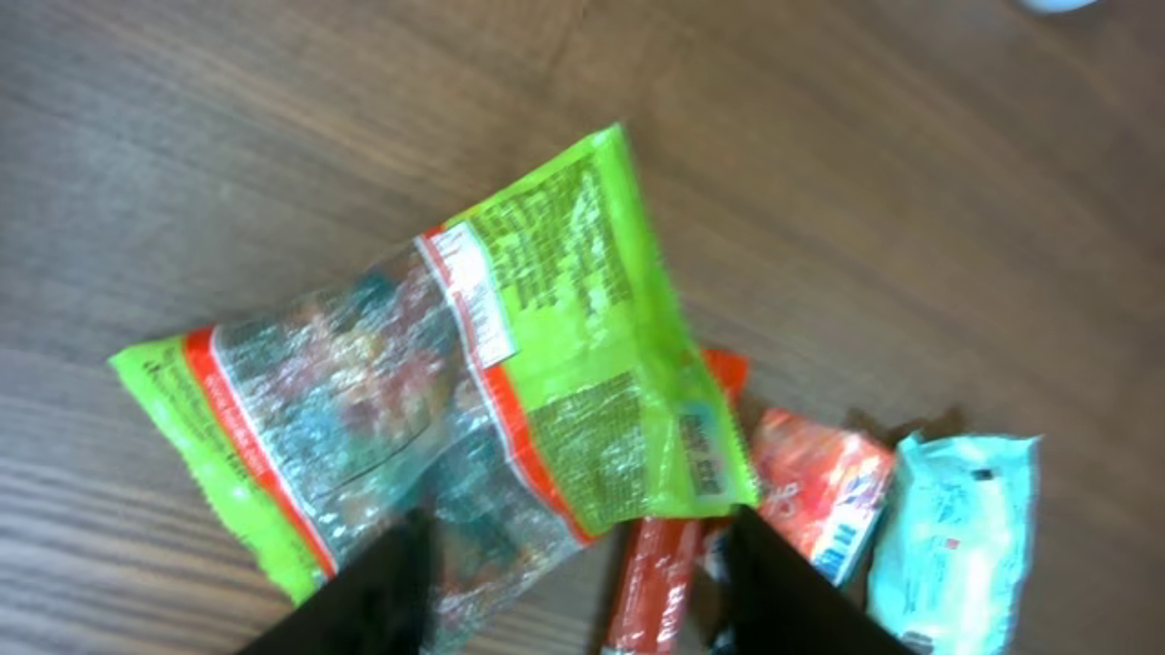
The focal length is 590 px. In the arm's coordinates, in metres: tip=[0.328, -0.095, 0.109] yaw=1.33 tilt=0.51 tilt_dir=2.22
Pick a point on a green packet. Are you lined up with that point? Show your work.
Green packet: at (483, 382)
Spot straight below the gripper: (476, 412)
Offset right in the image ≈ 0.002 m
Offset up in the image ≈ 0.010 m
Image right, in the arm's axes = (cos(yaw), sin(yaw)) = (cos(1.33), sin(1.33)) = (0.238, 0.971)
Image up, in the arm's axes = (-sin(yaw), cos(yaw)) = (-0.971, 0.238)
Move = offset right × image right + offset up × image up = 0.002 × (0.238, 0.971) + 0.010 × (-0.971, 0.238) = (-0.009, 0.004) m
Goal = tip + move = (0.328, -0.095) + (-0.009, 0.004) = (0.319, -0.091) m
Distance to move = √((-0.009)² + 0.004²) = 0.010 m
Lined up (within 0.02 m)? 0.010 < 0.02, so yes
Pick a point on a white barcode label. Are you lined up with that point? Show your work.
White barcode label: at (459, 246)
Spot straight below the gripper: (476, 412)
Offset right in the image ≈ -0.006 m
Offset up in the image ≈ 0.053 m
Image right, in the arm's axes = (cos(yaw), sin(yaw)) = (cos(1.33), sin(1.33)) = (0.238, 0.971)
Image up, in the arm's axes = (-sin(yaw), cos(yaw)) = (-0.971, 0.238)
Move = offset right × image right + offset up × image up = -0.006 × (0.238, 0.971) + 0.053 × (-0.971, 0.238) = (-0.053, 0.007) m
Goal = tip + move = (0.328, -0.095) + (-0.053, 0.007) = (0.275, -0.088) m
Distance to move = √((-0.053)² + 0.007²) = 0.053 m
Lined up (within 0.02 m)? 0.053 ≥ 0.02, so no
